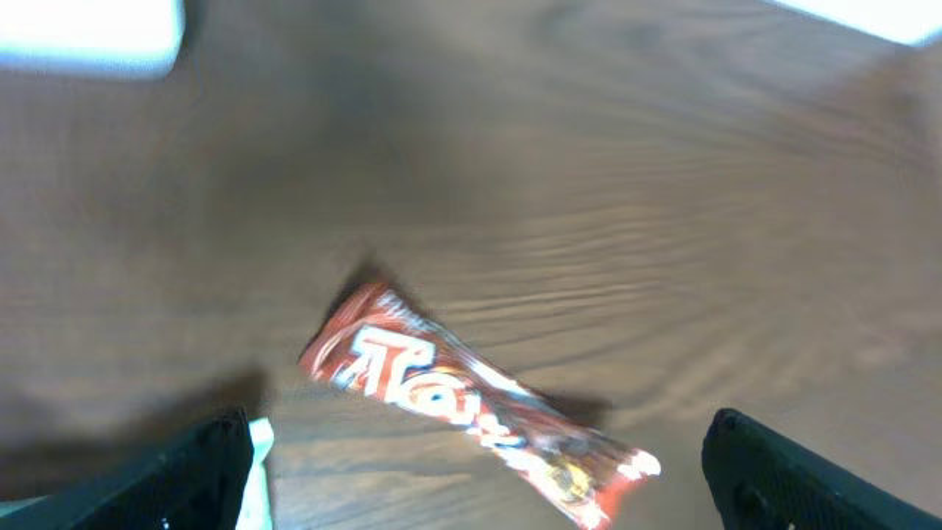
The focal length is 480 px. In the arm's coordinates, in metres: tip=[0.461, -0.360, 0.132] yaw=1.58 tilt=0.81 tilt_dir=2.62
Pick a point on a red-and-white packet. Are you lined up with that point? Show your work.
Red-and-white packet: at (387, 355)
Spot straight below the gripper: (328, 400)
Error right in the picture ≈ 0.020 m
Error up in the picture ≈ 0.019 m
Picture right, in the arm's axes = (cos(yaw), sin(yaw)) = (cos(1.58), sin(1.58)) = (-0.009, 1.000)
Picture up, in the arm's axes = (-sin(yaw), cos(yaw)) = (-1.000, -0.009)
Move = error right × picture right + error up × picture up = 0.020 × (-0.009, 1.000) + 0.019 × (-1.000, -0.009) = (-0.019, 0.020) m
Target = tip + move = (0.461, -0.360) + (-0.019, 0.020) = (0.442, -0.340) m
Length of the move = √((-0.019)² + 0.020²) = 0.028 m
Lined up (within 0.02 m)? 0.028 ≥ 0.02, so no
